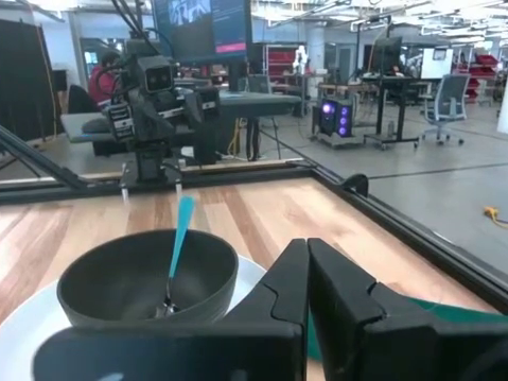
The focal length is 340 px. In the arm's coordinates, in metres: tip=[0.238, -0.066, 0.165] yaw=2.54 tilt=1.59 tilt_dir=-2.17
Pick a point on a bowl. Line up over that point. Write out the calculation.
Bowl: pixel (114, 281)
Spot straight below the gripper: below the picture
Error right in the picture ~ -0.161 m
Error up in the picture ~ 0.193 m
Picture right, in the arm's axes = (cos(yaw), sin(yaw)) = (cos(2.54), sin(2.54)) = (-0.824, 0.566)
Picture up, in the arm's axes = (-sin(yaw), cos(yaw)) = (-0.566, -0.824)
Move = error right * picture right + error up * picture up = -0.161 * (-0.824, 0.566) + 0.193 * (-0.566, -0.824) = (0.023, -0.250) m
Target = tip + move = (0.238, -0.066) + (0.023, -0.250) = (0.261, -0.316) m
Length of the move = sqrt(0.023**2 + (-0.250)**2) = 0.251 m
Lined up to begin with (within 0.02 m)? 0.251 >= 0.02, so no
